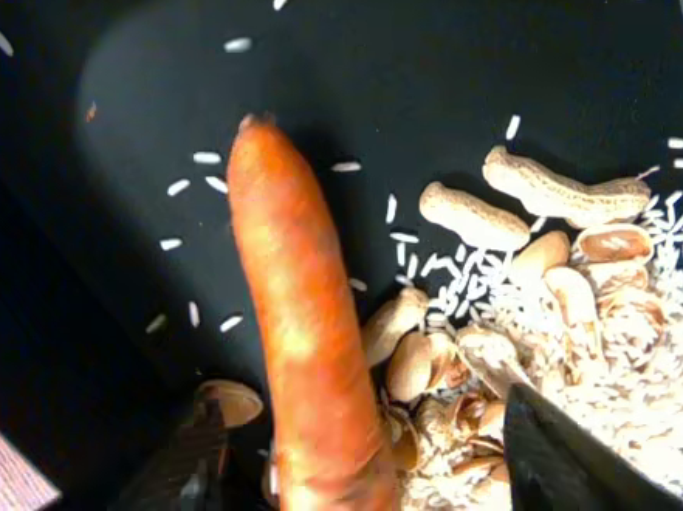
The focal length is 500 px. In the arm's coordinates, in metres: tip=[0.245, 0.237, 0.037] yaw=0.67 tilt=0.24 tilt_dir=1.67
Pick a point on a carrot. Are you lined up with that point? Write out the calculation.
Carrot: at (298, 281)
Spot straight below the gripper: (352, 359)
Error right in the image: about -0.011 m
Error up in the image: about 0.019 m
Image right, in the arm's axes = (cos(yaw), sin(yaw)) = (cos(0.67), sin(0.67)) = (0.784, 0.621)
Image up, in the arm's axes = (-sin(yaw), cos(yaw)) = (-0.621, 0.784)
Move = error right * image right + error up * image up = -0.011 * (0.784, 0.621) + 0.019 * (-0.621, 0.784) = (-0.020, 0.008) m
Goal = tip + move = (0.245, 0.237) + (-0.020, 0.008) = (0.225, 0.245) m
Length of the move = sqrt((-0.020)^2 + 0.008^2) = 0.022 m
Lined up (within 0.02 m)? 0.022 >= 0.02, so no
